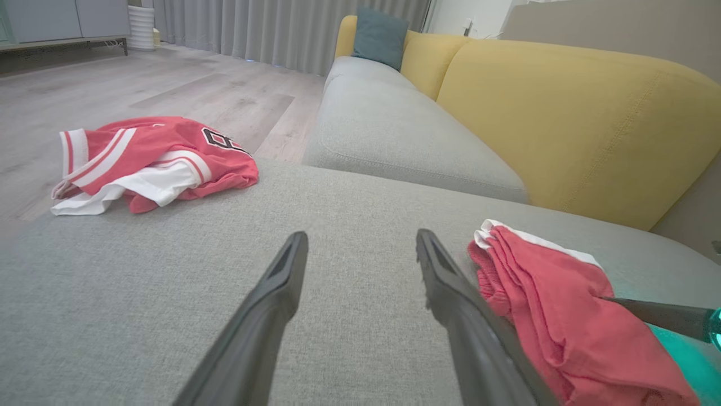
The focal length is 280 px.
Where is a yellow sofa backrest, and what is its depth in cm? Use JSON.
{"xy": [597, 119], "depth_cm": 58.5}
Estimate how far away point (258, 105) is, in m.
1.870
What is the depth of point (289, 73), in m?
3.121
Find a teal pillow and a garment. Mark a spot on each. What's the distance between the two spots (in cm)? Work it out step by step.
Teal pillow: at (381, 29), depth ≈ 240.4 cm
Garment: at (154, 159), depth ≈ 30.0 cm
Difference across the image ≈ 164.6 cm
Depth difference = 240.4 - 30.0 = 210.4 cm
Total distance = √(difference across the image² + depth difference²) = √(164.6² + 210.4²) = 267.1 cm
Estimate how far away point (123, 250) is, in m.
0.225
